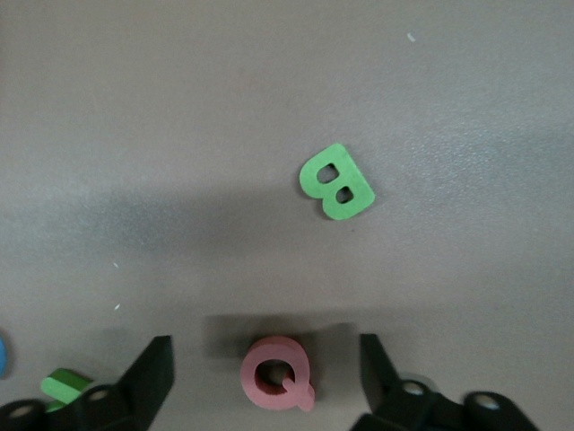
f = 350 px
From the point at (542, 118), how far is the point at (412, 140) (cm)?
5.5 cm.
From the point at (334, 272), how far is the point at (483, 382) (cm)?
8.5 cm.
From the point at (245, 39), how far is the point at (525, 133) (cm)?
13.0 cm.
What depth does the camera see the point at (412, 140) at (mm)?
153 mm.
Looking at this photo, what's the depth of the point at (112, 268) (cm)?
16.8 cm.
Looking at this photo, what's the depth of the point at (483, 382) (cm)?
15.8 cm.
